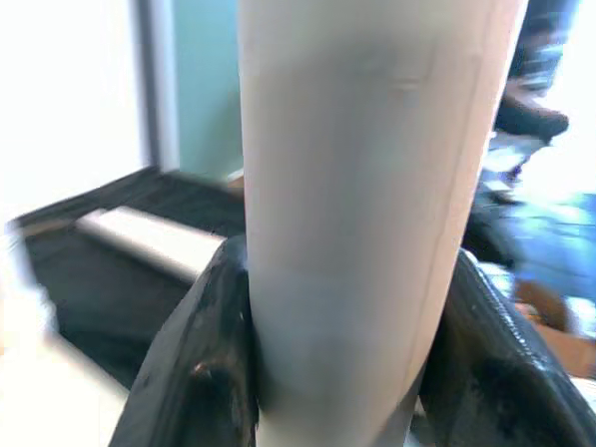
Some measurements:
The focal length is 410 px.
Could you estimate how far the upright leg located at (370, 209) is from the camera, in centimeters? Roughly 5.2 centimeters.
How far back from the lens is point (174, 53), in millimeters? 824 millimeters, roughly.
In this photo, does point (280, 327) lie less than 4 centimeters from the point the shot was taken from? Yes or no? no
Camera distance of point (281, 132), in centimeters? 5.4 centimeters from the camera.
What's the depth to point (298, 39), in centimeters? The camera is 5.1 centimeters from point (298, 39).
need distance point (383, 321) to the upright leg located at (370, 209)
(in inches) ~0.7 inches
